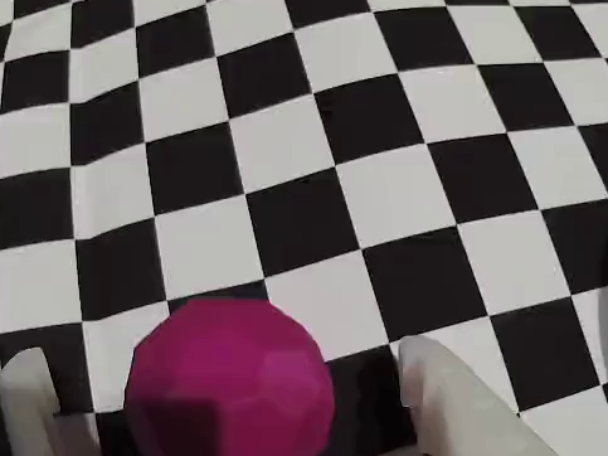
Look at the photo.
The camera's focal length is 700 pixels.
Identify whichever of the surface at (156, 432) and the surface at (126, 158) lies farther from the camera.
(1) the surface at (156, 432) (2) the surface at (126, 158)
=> 2
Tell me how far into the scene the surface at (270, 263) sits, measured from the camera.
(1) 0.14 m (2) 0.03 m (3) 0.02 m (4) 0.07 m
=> 1
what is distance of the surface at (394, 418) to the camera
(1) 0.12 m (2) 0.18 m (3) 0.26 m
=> 1
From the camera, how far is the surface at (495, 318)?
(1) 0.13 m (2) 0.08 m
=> 1
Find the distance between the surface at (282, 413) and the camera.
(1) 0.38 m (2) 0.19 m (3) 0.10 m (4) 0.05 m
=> 3
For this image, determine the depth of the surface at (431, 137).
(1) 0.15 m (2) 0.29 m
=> 1
